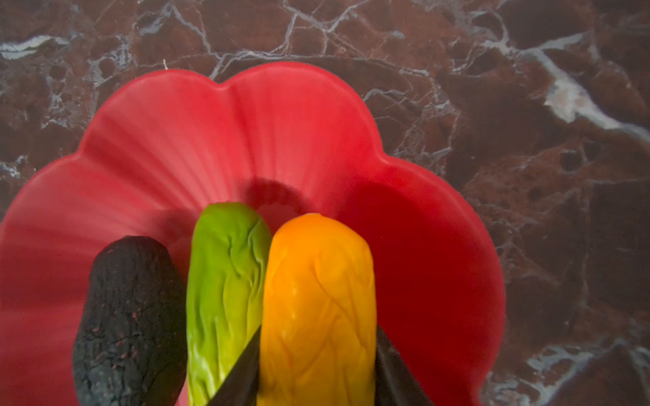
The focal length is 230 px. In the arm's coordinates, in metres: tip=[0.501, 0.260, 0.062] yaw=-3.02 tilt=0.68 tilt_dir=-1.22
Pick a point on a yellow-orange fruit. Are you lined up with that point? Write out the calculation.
Yellow-orange fruit: at (319, 316)
Where the gripper would land, going straight down: (314, 334)
Gap right in the picture ≈ 0.008 m
Gap up in the picture ≈ 0.013 m
Picture right, in the arm's axes = (cos(yaw), sin(yaw)) = (cos(-3.02), sin(-3.02)) = (-0.993, -0.121)
Picture up, in the arm's axes = (-sin(yaw), cos(yaw)) = (0.121, -0.993)
Move = gap right · picture right + gap up · picture up = 0.008 · (-0.993, -0.121) + 0.013 · (0.121, -0.993) = (-0.006, -0.014) m
New position = tip + move = (0.501, 0.260) + (-0.006, -0.014) = (0.495, 0.246) m
Length of the move = √((-0.006)² + (-0.014)²) = 0.015 m
Lined up (within 0.02 m)? 0.015 < 0.02, so yes
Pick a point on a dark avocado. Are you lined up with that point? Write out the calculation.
Dark avocado: at (129, 350)
Where the gripper would land, going straight down: (314, 334)
Gap right in the picture ≈ -0.088 m
Gap up in the picture ≈ -0.009 m
Picture right, in the arm's axes = (cos(yaw), sin(yaw)) = (cos(-3.02), sin(-3.02)) = (-0.993, -0.121)
Picture up, in the arm's axes = (-sin(yaw), cos(yaw)) = (0.121, -0.993)
Move = gap right · picture right + gap up · picture up = -0.088 · (-0.993, -0.121) + (-0.009) · (0.121, -0.993) = (0.086, 0.020) m
New position = tip + move = (0.501, 0.260) + (0.086, 0.020) = (0.587, 0.280) m
Length of the move = √(0.086² + 0.020²) = 0.088 m
Lined up (within 0.02 m)? 0.088 ≥ 0.02, so no
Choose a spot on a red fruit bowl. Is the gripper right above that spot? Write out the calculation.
Red fruit bowl: at (272, 140)
Where the gripper would land, going straight down: (314, 334)
Gap right in the picture ≈ -0.025 m
Gap up in the picture ≈ 0.089 m
Picture right, in the arm's axes = (cos(yaw), sin(yaw)) = (cos(-3.02), sin(-3.02)) = (-0.993, -0.121)
Picture up, in the arm's axes = (-sin(yaw), cos(yaw)) = (0.121, -0.993)
Move = gap right · picture right + gap up · picture up = -0.025 · (-0.993, -0.121) + 0.089 · (0.121, -0.993) = (0.036, -0.085) m
New position = tip + move = (0.501, 0.260) + (0.036, -0.085) = (0.537, 0.175) m
Length of the move = √(0.036² + (-0.085)²) = 0.092 m
Lined up (within 0.02 m)? 0.092 ≥ 0.02, so no
